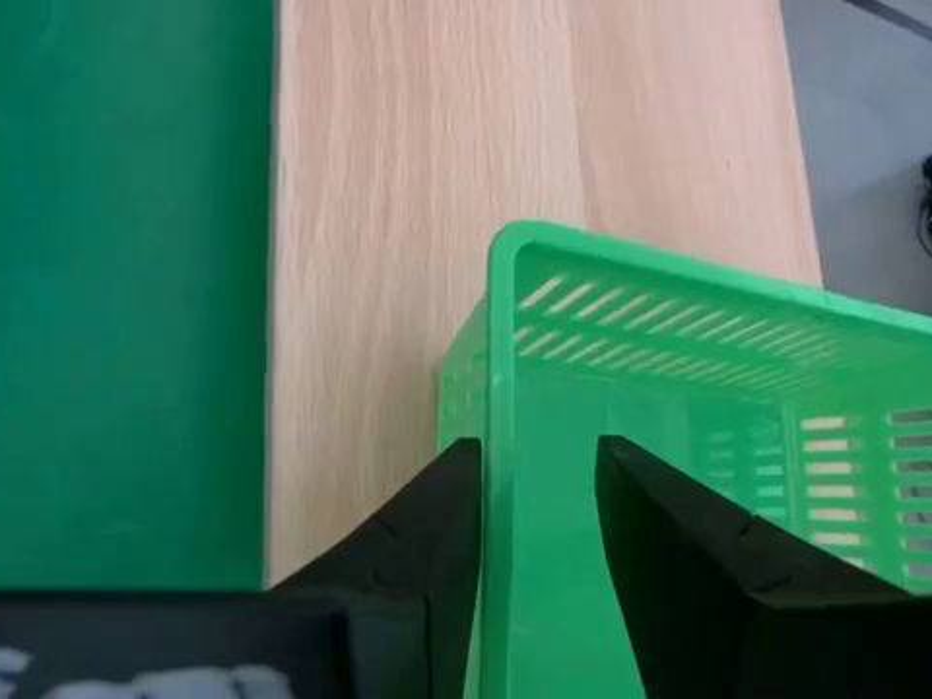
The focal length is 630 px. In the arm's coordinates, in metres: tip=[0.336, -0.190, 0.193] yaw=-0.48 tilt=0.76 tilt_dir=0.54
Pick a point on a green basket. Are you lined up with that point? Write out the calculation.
Green basket: at (816, 399)
Going straight down, the gripper lands at: (442, 480)
Offset right in the image ≈ 0.112 m
Offset up in the image ≈ 0.026 m
Image right, in the arm's axes = (cos(yaw), sin(yaw)) = (cos(-0.48), sin(-0.48)) = (0.887, -0.462)
Image up, in the arm's axes = (-sin(yaw), cos(yaw)) = (0.462, 0.887)
Move = offset right × image right + offset up × image up = 0.112 × (0.887, -0.462) + 0.026 × (0.462, 0.887) = (0.111, -0.029) m
Goal = tip + move = (0.336, -0.190) + (0.111, -0.029) = (0.447, -0.219) m
Distance to move = √(0.111² + (-0.029)²) = 0.115 m
Lined up (within 0.02 m)? 0.115 ≥ 0.02, so no
